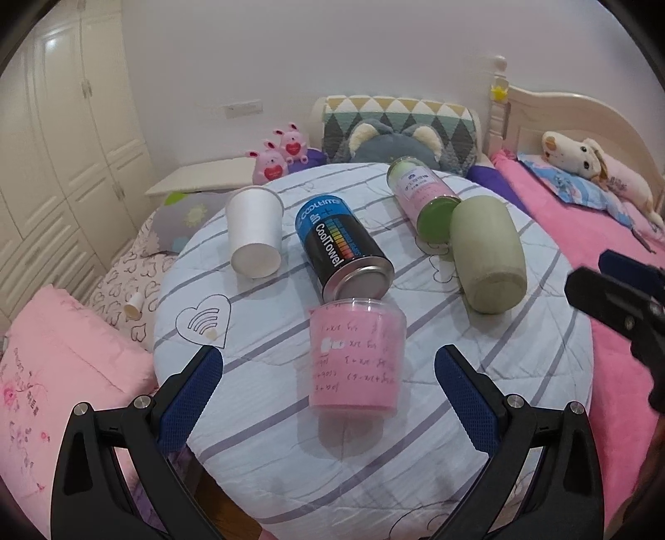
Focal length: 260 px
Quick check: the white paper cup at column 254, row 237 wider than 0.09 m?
no
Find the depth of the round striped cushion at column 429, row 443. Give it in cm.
It's about 13.5 cm away.
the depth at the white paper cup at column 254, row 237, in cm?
The white paper cup at column 254, row 237 sits about 23.6 cm away.
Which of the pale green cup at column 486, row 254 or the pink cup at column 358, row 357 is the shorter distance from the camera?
The pink cup is closer.
